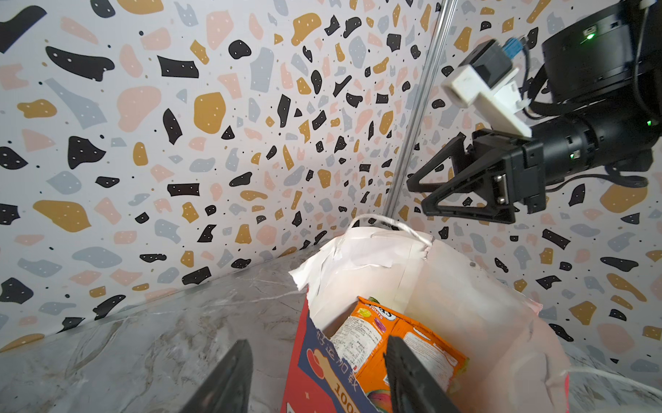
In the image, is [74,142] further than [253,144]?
No

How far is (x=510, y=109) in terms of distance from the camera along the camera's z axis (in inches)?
9.67

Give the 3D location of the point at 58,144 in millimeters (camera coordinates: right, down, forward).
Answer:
(-361, -78, 309)

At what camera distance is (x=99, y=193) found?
0.356 meters

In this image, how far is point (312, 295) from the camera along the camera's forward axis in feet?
0.827

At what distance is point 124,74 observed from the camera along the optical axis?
0.328m

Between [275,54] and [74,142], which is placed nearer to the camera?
[74,142]

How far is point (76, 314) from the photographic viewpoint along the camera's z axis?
0.392m

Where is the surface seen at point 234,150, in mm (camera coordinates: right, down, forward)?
(-191, -101, 474)

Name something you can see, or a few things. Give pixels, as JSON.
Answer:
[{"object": "orange packet", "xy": [402, 336]}]

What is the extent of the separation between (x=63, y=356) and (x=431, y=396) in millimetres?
537

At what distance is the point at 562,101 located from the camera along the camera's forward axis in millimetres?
254

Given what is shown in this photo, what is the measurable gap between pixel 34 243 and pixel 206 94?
0.319m

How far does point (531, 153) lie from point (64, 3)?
0.512 metres

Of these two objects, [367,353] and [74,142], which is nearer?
[367,353]

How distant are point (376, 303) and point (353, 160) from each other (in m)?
0.459

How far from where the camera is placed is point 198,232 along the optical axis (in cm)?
48.8

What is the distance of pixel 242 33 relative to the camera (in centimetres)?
40.8
